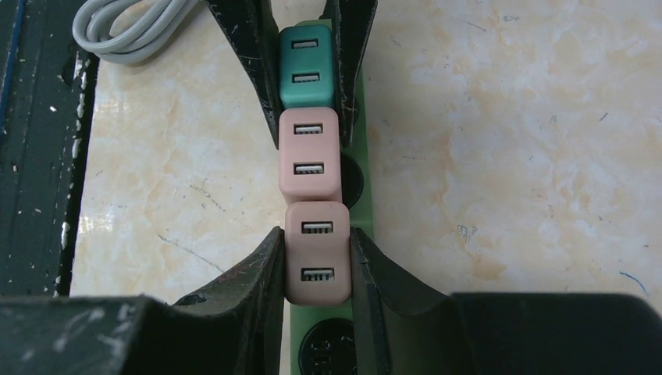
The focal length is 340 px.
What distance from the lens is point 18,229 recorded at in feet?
0.784

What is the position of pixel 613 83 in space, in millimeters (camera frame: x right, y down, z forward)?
(187, -71, 221)

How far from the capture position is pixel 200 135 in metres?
0.242

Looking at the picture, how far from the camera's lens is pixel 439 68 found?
0.234 meters

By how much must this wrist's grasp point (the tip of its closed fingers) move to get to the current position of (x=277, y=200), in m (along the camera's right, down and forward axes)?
(-0.032, -0.013, 0.079)

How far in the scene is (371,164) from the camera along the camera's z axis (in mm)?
226

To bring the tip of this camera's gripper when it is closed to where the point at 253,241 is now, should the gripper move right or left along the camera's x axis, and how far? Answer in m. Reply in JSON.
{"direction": "left", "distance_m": 0.048}

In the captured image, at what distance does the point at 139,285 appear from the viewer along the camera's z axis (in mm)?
226

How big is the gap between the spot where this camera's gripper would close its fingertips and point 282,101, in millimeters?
62

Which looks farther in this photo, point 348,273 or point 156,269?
point 156,269

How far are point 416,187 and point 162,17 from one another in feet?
0.706

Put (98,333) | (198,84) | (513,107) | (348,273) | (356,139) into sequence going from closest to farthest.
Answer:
(98,333)
(348,273)
(356,139)
(513,107)
(198,84)

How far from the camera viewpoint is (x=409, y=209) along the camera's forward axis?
218mm

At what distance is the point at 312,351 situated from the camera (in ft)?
0.541

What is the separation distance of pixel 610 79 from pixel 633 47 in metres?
0.028

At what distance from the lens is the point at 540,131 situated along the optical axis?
220 millimetres

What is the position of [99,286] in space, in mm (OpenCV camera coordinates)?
(-158, 66, 228)

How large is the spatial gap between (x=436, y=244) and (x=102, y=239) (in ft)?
0.748

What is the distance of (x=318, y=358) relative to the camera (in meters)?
0.166

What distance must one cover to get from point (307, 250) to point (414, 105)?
5.79 inches

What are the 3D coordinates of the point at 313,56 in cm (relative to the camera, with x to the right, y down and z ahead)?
(-0.8, -6.0, 15.2)

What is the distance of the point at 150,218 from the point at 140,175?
0.108ft

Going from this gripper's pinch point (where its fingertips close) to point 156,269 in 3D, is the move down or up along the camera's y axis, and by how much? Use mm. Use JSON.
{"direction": "down", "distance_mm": 34}

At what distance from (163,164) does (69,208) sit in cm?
7.5

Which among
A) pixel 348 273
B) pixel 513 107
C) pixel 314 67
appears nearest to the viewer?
pixel 348 273

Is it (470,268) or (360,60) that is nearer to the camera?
(360,60)
